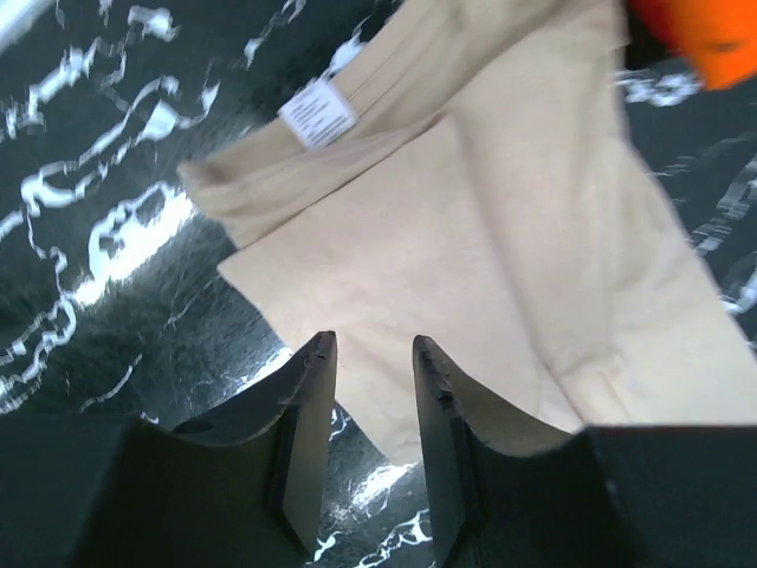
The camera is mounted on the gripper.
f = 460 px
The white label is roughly 3.3 centimeters across.
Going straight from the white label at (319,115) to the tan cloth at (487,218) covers 11.4 centimeters.
